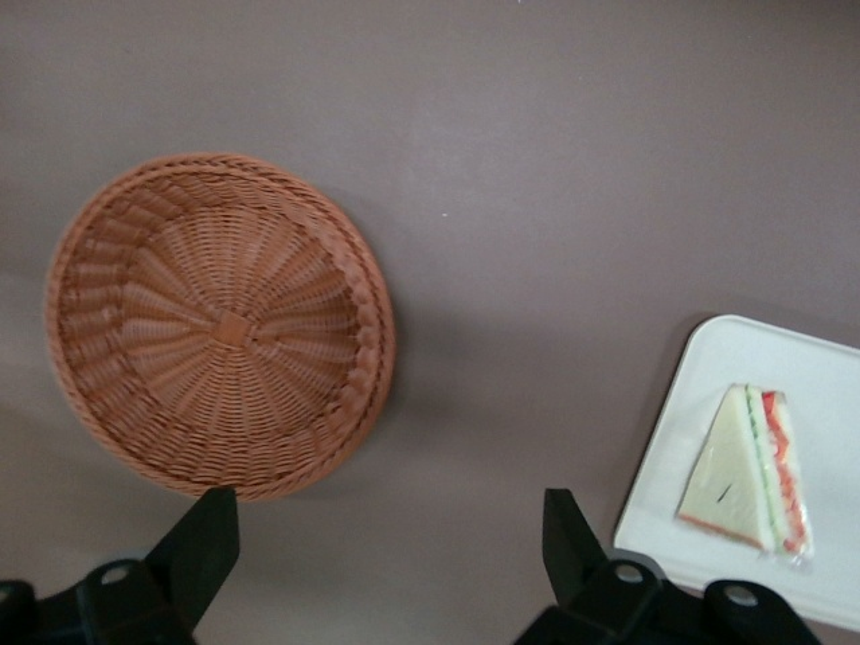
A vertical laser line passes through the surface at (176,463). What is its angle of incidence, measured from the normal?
55 deg
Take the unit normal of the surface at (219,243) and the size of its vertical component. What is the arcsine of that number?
88 deg
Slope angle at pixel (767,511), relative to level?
47 deg
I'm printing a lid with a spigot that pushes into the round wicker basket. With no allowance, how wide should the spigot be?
27.6 centimetres
